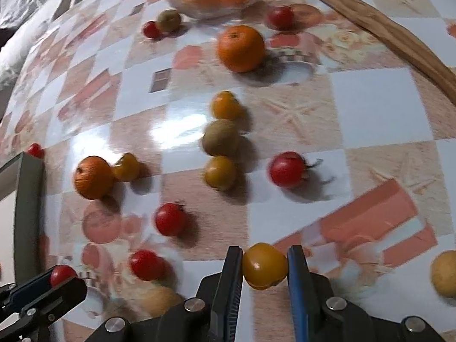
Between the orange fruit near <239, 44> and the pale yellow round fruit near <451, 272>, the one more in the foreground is the pale yellow round fruit.
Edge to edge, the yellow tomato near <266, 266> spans 2.1 cm.
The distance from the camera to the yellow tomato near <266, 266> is 11.0 cm.
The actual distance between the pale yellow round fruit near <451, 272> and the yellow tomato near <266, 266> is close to 10.1 cm.
